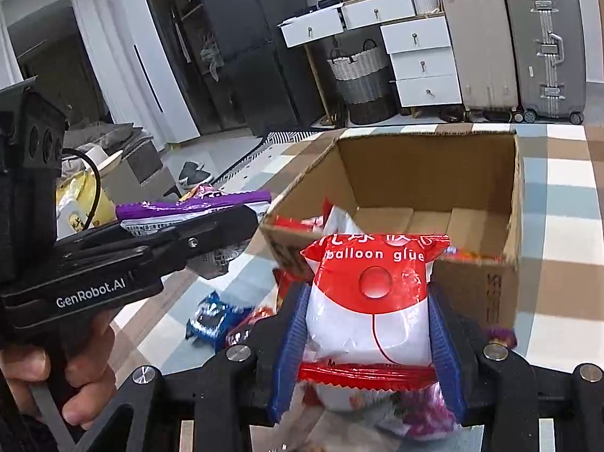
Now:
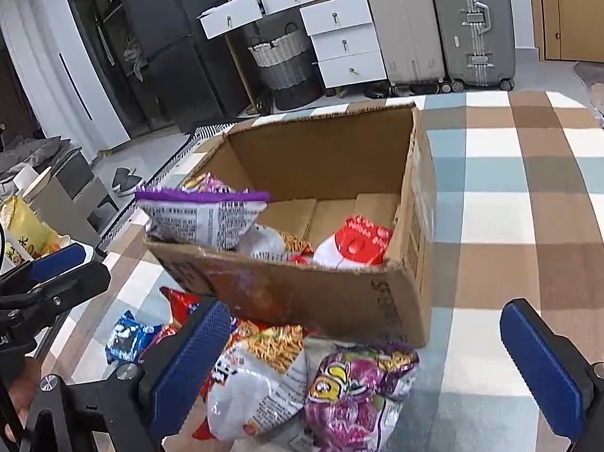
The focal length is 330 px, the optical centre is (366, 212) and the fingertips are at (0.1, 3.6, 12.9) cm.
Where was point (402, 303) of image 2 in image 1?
[506, 298]
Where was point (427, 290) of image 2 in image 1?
[517, 294]
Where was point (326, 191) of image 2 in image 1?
[424, 201]
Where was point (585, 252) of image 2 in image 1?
out of view
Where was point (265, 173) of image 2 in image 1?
[367, 180]
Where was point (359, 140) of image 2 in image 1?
[463, 158]
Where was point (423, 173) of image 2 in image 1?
[521, 192]
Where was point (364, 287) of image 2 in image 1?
[480, 279]
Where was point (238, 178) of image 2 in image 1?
[340, 182]
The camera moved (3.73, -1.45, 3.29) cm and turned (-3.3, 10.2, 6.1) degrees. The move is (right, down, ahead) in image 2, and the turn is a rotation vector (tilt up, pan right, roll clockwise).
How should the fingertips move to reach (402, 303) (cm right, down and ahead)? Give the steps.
Match in image 1: (506, 298)
Lens distortion: too large to triangulate
Depth: about 16.4 cm
Right of the camera: about 1.9 cm
Down from the camera: about 4.7 cm
Offset = (right, down, depth) - fingertips = (1.9, 4.7, 16.4) - (0.1, 3.6, 12.9) = (1.8, 1.1, 3.5) cm
Between the fingers? no
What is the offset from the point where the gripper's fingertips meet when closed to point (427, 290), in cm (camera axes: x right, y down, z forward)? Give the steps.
Match in image 1: (517, 294)
Lens distortion: too large to triangulate
Depth: about 21.5 cm
Right of the camera: about 4.2 cm
Down from the camera: about 5.3 cm
Offset = (right, down, depth) - fingertips = (4.2, 5.3, 21.5) - (0.1, 3.6, 12.9) = (4.1, 1.7, 8.6) cm
Between the fingers? no
